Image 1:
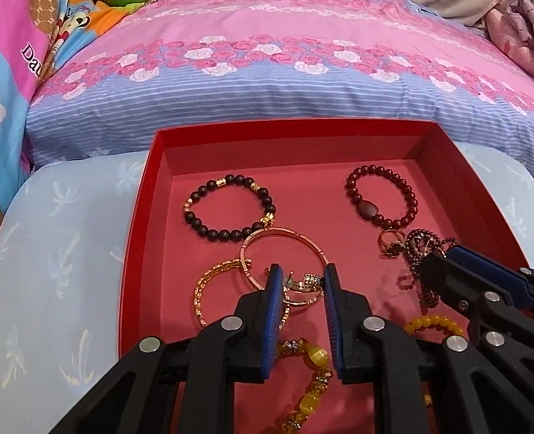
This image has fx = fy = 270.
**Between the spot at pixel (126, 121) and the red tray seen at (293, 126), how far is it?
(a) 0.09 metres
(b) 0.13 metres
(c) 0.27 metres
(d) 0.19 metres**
d

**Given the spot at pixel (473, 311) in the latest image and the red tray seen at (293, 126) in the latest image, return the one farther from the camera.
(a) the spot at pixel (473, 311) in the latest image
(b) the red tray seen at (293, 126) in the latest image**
b

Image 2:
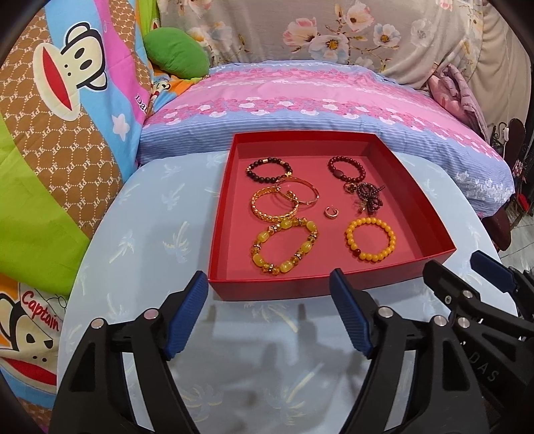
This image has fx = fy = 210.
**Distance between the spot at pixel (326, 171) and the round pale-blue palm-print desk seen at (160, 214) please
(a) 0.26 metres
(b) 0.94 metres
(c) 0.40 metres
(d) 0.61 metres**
a

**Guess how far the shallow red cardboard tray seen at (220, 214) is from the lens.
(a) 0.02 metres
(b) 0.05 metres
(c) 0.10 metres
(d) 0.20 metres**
d

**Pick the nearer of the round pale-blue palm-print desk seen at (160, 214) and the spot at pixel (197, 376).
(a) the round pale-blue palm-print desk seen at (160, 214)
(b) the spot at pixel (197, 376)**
b

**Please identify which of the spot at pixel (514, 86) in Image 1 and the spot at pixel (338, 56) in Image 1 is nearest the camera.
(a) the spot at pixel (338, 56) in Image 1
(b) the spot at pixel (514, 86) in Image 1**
a

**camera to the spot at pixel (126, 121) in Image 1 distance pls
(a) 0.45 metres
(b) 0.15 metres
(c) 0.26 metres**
c

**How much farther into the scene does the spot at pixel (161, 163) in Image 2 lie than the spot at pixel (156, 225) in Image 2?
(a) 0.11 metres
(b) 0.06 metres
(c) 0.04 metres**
a

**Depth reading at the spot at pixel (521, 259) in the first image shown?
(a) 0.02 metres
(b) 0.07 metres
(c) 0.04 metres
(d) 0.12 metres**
d

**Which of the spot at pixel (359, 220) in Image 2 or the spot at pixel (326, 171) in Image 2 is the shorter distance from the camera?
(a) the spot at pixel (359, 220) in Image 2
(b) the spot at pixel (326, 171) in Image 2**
a

